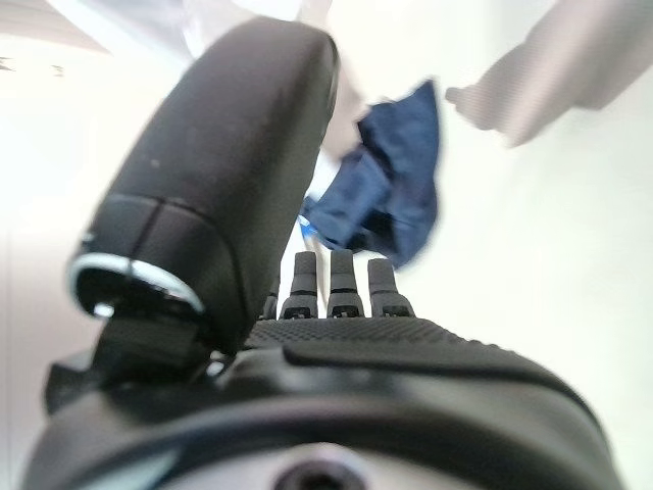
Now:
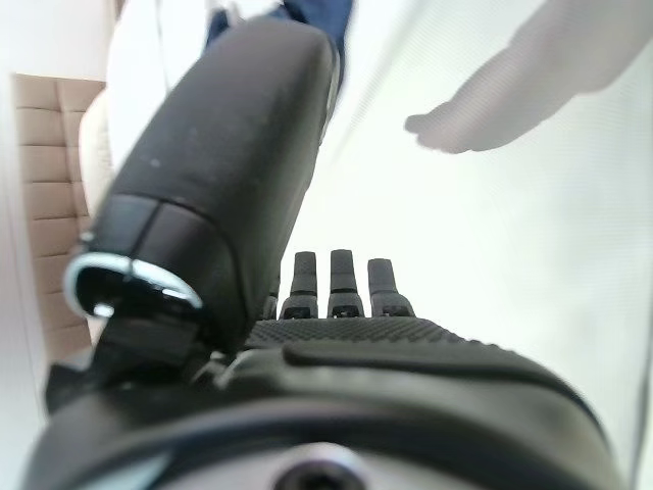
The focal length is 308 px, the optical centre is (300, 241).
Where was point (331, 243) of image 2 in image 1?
hidden
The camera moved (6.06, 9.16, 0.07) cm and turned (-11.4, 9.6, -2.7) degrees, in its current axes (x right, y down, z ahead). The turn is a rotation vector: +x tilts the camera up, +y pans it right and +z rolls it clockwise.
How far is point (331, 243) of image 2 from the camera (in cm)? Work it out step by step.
Same point in image 1: hidden, so can't triangulate
Depth by eye ≈ 41.8 cm
